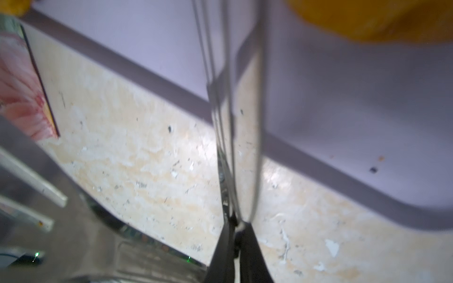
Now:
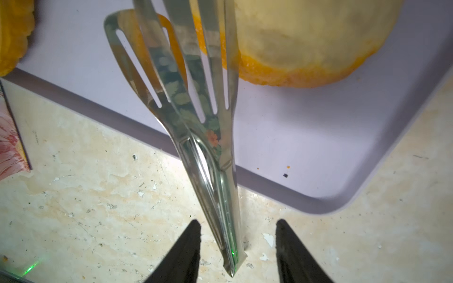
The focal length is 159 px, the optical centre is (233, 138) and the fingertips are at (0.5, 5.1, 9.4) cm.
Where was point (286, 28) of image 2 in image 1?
out of view
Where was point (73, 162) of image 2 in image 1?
[100, 130]
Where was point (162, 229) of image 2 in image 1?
[196, 216]
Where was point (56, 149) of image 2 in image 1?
[83, 115]
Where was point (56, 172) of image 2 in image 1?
[84, 142]
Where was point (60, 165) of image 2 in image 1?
[87, 133]
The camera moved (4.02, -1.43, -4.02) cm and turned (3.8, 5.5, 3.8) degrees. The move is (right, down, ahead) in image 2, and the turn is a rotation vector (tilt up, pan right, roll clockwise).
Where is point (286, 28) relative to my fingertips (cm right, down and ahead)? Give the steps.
Match in image 1: out of view, so can't triangulate
Estimated depth ≈ 8.1 cm
Right of the camera ≈ 2.7 cm
Down from the camera ≈ -5.2 cm
Offset = (right, down, depth) - fingertips = (2.7, -5.2, 8.1) - (0.5, 5.1, 9.4) = (2.2, -10.3, -1.3) cm
If I closed now, would that point be between the fingertips? no
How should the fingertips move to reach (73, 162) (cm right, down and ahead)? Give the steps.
Match in image 1: (100, 130)
Lens distortion: small, but non-square pixels can throw off triangulation
Estimated depth ≈ 19.7 cm
Right of the camera ≈ -20.0 cm
Down from the camera ≈ 2.8 cm
Offset = (right, down, depth) - fingertips = (-20.0, 2.8, 19.7) - (0.5, 5.1, 9.4) = (-20.5, -2.3, 10.3) cm
If I closed now, would that point be between the fingertips? no
